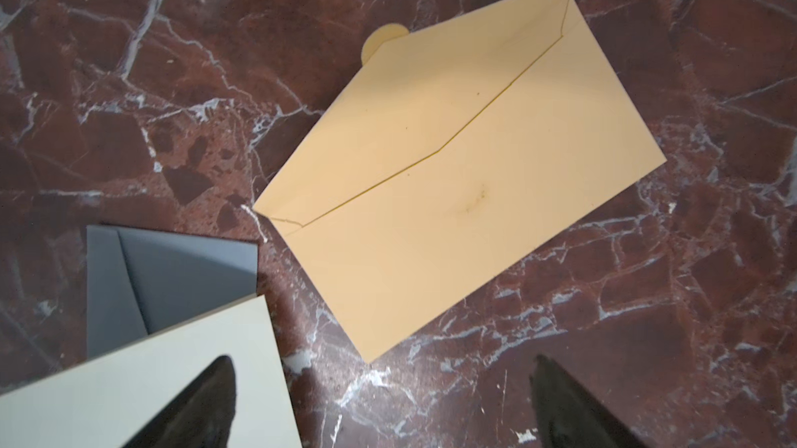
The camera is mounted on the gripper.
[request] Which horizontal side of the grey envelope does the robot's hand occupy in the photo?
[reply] Right
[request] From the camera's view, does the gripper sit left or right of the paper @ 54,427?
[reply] Right
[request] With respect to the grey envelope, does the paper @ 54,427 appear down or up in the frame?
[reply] Down
